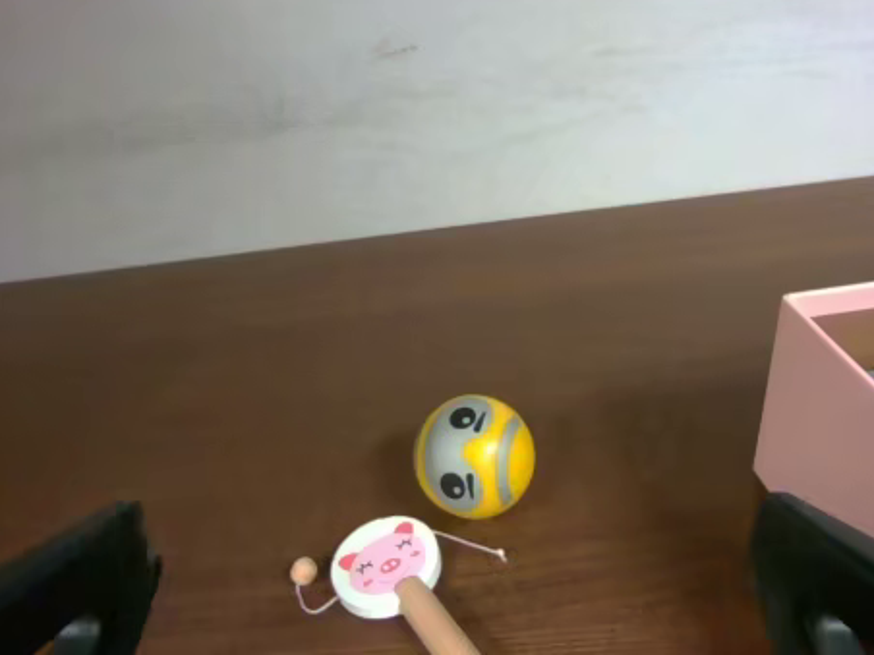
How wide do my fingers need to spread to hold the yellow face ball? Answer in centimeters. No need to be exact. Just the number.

6

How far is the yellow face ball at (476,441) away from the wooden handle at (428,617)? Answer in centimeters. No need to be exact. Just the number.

7

